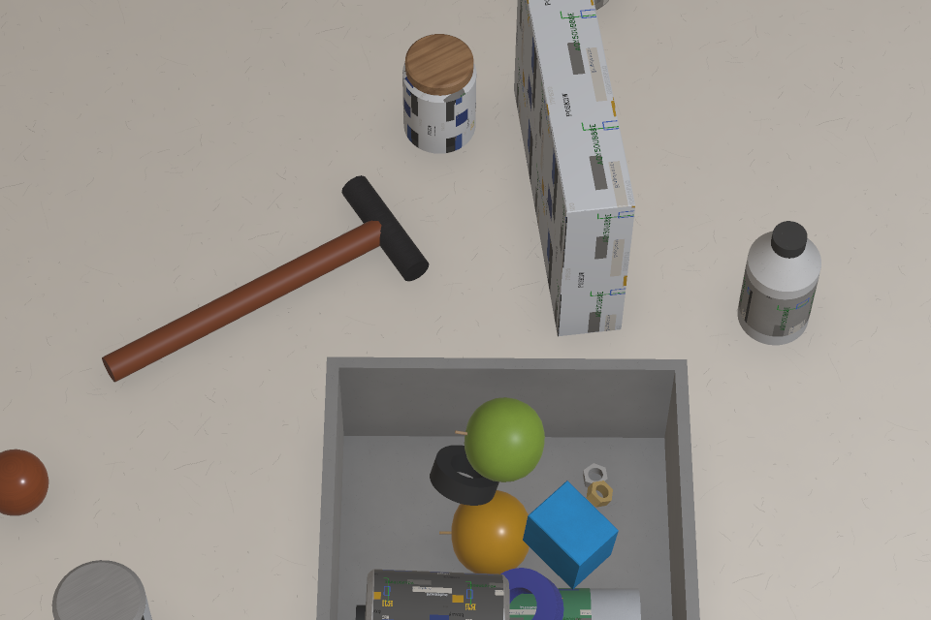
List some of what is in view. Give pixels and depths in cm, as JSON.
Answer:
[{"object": "bottle", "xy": [779, 285], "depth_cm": 211.7}]

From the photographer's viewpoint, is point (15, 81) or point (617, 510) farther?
point (15, 81)

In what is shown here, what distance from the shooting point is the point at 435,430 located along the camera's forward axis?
2132mm

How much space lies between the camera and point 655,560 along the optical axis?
2.08m

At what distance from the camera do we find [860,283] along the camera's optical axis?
7.317 ft

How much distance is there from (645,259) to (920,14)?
0.40 metres

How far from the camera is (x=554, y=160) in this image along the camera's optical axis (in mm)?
2077

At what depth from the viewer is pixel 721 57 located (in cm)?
236.5

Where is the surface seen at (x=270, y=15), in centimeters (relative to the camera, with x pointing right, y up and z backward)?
(-19.0, 28.6, -238.9)

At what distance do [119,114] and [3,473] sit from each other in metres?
0.42

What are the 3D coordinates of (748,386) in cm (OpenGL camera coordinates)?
(25.0, -6.7, -217.3)

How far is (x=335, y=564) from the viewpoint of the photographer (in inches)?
78.78

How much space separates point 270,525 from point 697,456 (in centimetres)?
37.5

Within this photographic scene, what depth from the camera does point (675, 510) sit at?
2.03 meters

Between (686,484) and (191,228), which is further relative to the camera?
(191,228)

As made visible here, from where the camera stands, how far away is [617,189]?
80.38 inches

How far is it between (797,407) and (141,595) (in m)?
0.61
